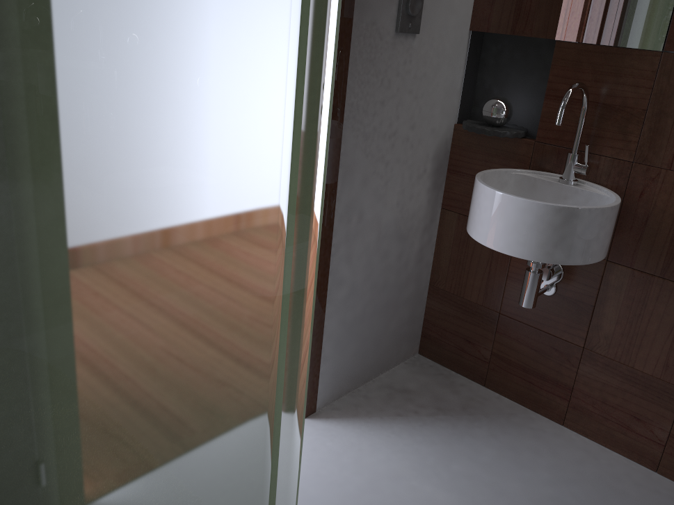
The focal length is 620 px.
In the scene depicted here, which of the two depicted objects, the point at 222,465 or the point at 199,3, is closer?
the point at 199,3

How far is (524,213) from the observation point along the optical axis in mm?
1657

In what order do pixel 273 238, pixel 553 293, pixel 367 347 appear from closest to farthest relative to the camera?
pixel 273 238
pixel 553 293
pixel 367 347

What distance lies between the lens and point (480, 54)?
7.25 ft

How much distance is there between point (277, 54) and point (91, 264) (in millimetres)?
241

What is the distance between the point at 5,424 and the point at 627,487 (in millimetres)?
1938

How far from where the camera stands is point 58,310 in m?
0.47

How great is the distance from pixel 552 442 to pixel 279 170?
6.02ft

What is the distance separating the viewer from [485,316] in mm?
2295

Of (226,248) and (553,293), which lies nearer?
(226,248)

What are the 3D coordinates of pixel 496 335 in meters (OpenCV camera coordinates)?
(0.59, 0.31, 2.28)

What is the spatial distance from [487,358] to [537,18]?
1.21 metres

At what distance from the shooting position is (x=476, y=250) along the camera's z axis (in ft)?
7.42

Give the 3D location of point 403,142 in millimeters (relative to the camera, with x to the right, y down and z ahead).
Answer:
(216, -362, 2013)

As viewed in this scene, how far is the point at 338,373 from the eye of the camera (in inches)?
84.9

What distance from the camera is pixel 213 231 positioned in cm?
56

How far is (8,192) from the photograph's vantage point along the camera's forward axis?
416 millimetres

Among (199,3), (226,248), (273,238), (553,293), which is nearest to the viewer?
(199,3)

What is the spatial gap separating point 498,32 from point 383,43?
48 cm

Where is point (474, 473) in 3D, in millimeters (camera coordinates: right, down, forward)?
(426, 683, 1907)

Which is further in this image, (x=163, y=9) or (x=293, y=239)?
(x=293, y=239)

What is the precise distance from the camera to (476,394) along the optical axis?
2318 millimetres

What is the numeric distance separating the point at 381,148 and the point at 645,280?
0.91 m
